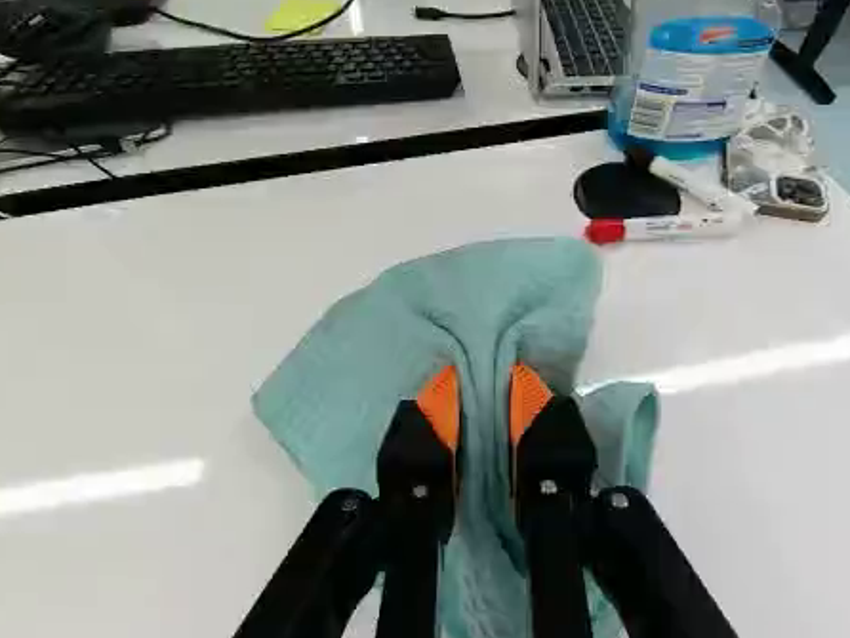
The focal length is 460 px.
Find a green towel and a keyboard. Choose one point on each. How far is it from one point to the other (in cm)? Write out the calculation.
Green towel: at (483, 307), depth: about 17.1 cm
Keyboard: at (231, 79), depth: about 44.4 cm
Gap in the image plane: about 33.1 cm
Depth gap = 44.4 - 17.1 = 27.3 cm
Total distance = sqrt(gap in the image plane^2 + depth gap^2) = sqrt(33.1^2 + 27.3^2) = 42.9 cm
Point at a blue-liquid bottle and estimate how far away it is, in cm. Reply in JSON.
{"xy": [706, 12], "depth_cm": 32.0}
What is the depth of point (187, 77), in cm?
44.4
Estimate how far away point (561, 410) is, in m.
0.140
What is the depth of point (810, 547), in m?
0.232
